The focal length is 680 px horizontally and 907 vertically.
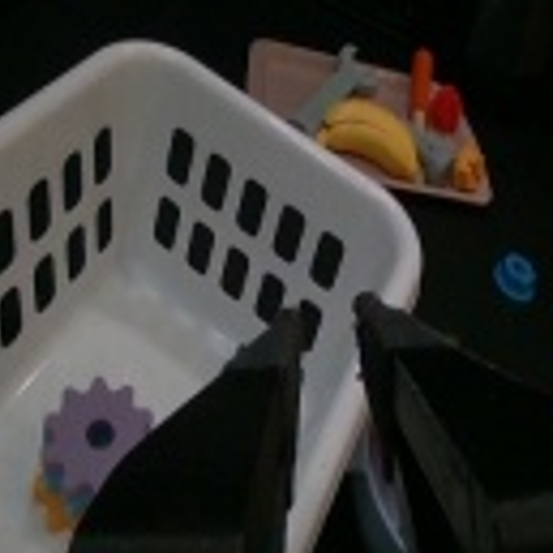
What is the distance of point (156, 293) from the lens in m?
0.444

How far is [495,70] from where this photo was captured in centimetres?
69.5

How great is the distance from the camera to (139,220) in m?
0.439

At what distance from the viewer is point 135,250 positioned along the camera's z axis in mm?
445

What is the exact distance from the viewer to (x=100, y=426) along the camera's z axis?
35.1 cm

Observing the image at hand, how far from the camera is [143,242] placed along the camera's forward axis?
1.451 ft

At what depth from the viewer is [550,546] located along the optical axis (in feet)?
0.231

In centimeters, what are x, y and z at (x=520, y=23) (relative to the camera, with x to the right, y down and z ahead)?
(25.6, -19.9, 67.8)

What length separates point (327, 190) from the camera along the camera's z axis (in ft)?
1.231

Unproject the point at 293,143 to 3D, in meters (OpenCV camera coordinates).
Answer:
(0.010, -0.057, 0.378)

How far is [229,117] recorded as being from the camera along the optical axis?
1.283 ft
